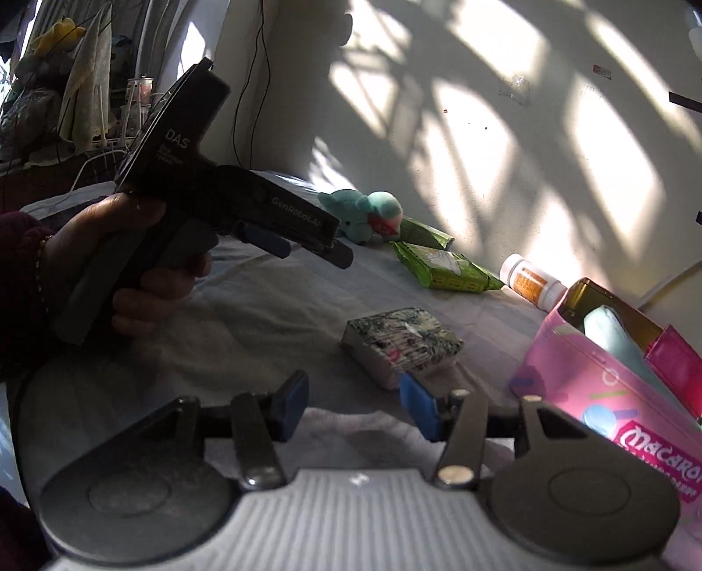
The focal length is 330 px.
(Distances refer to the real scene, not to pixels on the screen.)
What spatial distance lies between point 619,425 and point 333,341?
224 mm

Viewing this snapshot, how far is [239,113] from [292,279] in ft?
2.188

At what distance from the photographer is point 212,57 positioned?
55.7 cm

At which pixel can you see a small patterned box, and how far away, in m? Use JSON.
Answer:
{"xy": [404, 343], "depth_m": 0.213}

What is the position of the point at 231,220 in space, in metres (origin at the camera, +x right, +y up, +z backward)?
(-0.080, 0.051, -0.187)

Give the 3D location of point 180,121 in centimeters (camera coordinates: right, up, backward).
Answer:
(-9.7, 9.8, -13.7)

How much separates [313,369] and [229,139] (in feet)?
2.511

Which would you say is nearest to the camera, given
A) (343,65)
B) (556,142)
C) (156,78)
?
(556,142)

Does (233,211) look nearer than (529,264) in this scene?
Yes

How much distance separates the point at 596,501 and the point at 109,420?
0.199 meters

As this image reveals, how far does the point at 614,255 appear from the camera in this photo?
0.379m

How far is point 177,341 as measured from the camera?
7.59 inches

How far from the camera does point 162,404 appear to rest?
0.490ft

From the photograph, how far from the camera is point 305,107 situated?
0.634 meters

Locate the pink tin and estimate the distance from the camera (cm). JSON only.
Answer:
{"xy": [614, 395], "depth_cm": 16.7}

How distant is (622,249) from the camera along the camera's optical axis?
1.206 feet

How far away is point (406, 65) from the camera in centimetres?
47.7

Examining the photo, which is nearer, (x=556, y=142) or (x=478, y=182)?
(x=556, y=142)

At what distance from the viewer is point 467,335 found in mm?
291
